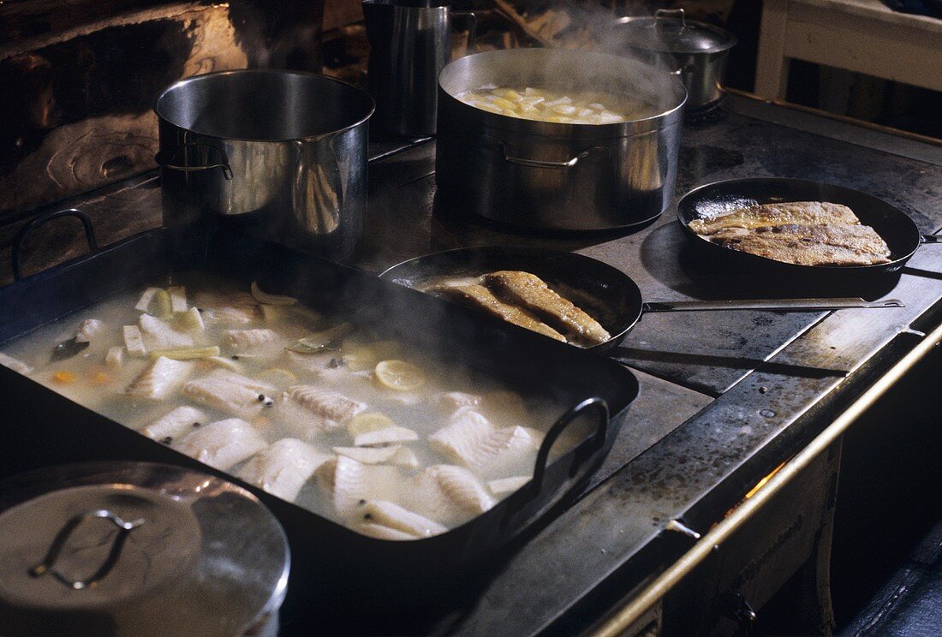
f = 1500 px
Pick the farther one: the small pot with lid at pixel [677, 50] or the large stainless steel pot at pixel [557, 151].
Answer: The farther one is the small pot with lid.
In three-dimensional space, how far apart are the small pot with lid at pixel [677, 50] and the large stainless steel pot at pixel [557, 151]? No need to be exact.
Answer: Best guess: 2 ft.
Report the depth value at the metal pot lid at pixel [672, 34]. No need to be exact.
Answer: Its depth is about 8 ft.
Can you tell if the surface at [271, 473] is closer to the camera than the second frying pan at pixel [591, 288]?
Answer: yes
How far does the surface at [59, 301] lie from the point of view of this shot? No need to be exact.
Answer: Maybe 5 ft.
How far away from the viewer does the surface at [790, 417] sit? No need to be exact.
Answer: About 5 ft from the camera.
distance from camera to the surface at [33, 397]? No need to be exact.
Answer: Its depth is about 4 ft.
